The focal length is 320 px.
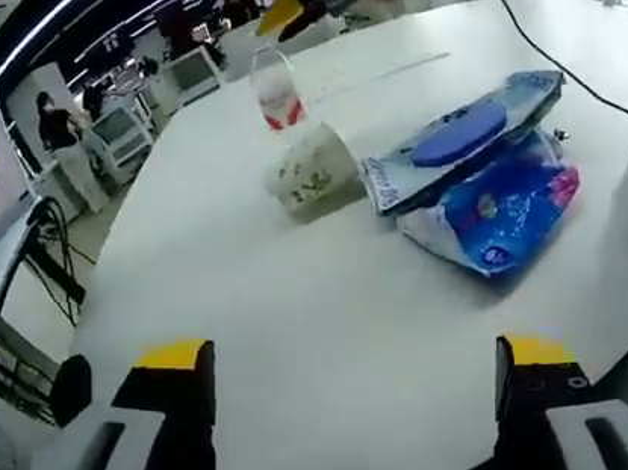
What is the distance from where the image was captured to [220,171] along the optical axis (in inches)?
19.35

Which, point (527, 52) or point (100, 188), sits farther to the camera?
point (100, 188)

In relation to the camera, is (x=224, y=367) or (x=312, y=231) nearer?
(x=224, y=367)

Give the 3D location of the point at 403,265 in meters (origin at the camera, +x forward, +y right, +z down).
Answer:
(0.240, 0.068, 0.024)

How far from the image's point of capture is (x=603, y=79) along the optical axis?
29.0cm

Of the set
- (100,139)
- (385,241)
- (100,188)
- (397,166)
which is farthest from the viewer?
(100,188)

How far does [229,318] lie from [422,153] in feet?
0.78

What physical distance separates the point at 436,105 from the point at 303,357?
368mm

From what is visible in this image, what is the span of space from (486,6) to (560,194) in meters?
1.07

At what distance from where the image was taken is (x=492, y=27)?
1.946 ft

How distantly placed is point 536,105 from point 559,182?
2.70 inches

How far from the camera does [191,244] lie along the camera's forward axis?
0.38 m

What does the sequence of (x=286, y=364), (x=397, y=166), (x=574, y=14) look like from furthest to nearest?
(x=574, y=14) → (x=397, y=166) → (x=286, y=364)

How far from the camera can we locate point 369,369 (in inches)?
7.58

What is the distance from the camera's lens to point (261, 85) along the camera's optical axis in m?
0.31

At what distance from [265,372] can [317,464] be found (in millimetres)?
80

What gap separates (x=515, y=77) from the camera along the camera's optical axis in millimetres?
257

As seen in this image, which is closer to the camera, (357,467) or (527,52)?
(357,467)

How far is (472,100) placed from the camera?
37.0 centimetres

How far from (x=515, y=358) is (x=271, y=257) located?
0.24 meters

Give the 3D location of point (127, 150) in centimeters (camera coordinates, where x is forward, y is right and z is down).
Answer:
(253.4, -175.7, -72.5)

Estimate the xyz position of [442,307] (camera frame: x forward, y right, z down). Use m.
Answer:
(0.202, 0.086, 0.051)

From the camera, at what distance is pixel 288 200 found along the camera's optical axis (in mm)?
311
